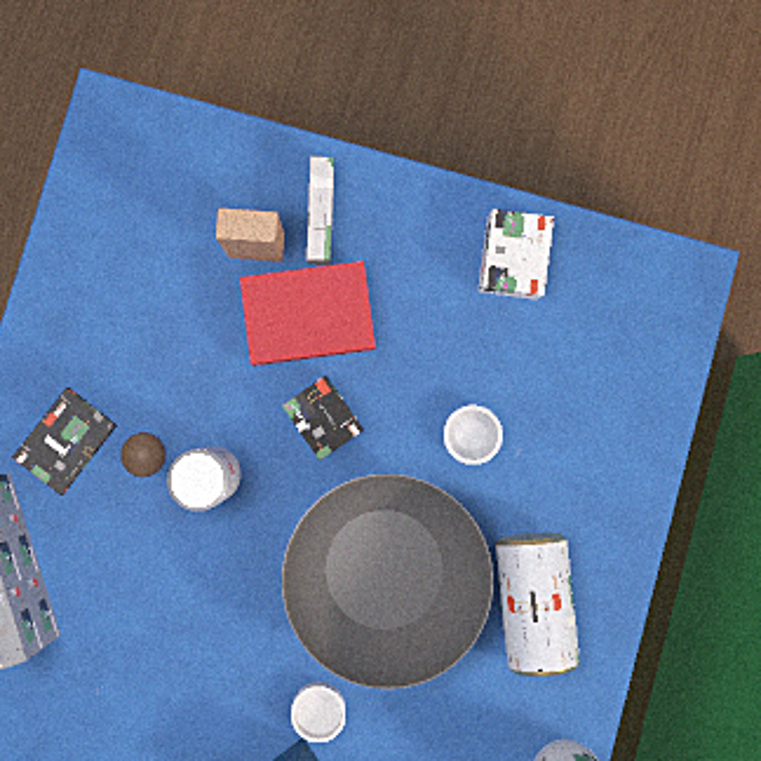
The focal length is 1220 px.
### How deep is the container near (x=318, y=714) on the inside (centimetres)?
1.9

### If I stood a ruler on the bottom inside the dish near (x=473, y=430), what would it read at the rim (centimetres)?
2.0

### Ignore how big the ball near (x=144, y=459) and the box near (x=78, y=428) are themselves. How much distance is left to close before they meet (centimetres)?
1.9

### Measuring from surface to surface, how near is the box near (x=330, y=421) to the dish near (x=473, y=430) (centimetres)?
7.6

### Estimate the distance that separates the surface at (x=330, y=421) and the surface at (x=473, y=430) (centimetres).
14.3

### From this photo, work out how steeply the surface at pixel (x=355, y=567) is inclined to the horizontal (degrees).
0

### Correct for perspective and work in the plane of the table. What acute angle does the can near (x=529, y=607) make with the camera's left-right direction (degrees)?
85

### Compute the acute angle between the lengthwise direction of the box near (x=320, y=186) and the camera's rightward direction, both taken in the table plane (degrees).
88

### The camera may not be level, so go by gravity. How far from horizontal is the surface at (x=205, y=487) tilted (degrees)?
1

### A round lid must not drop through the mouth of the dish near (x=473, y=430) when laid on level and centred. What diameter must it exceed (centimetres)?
4.7

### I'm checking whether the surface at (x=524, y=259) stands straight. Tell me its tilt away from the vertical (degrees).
90

